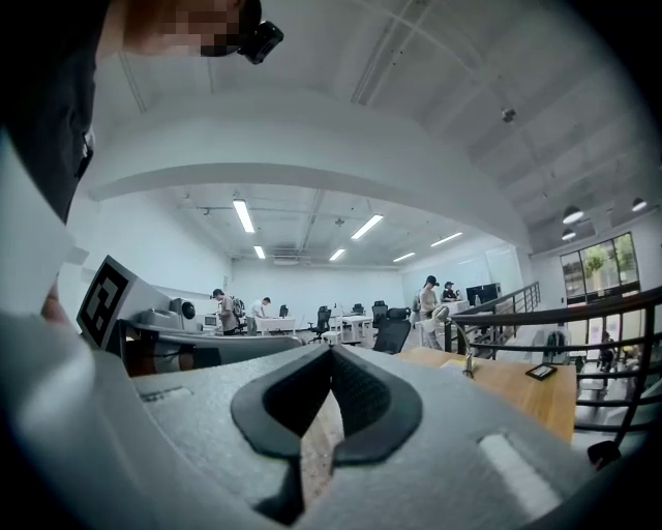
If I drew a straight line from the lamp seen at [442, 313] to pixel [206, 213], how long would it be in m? About 3.59 m
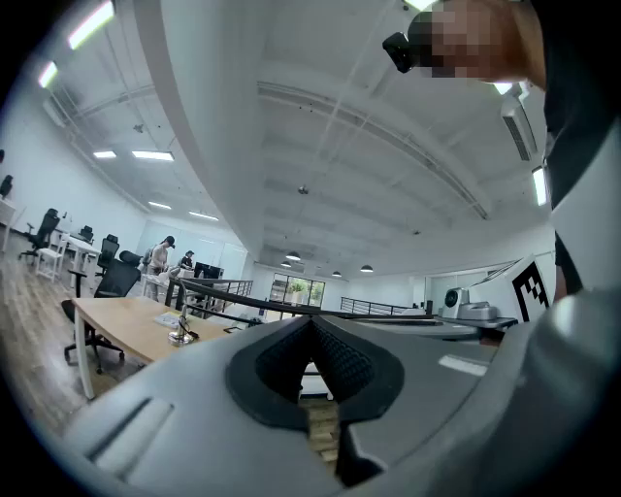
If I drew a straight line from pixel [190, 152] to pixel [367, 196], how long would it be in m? About 3.60 m
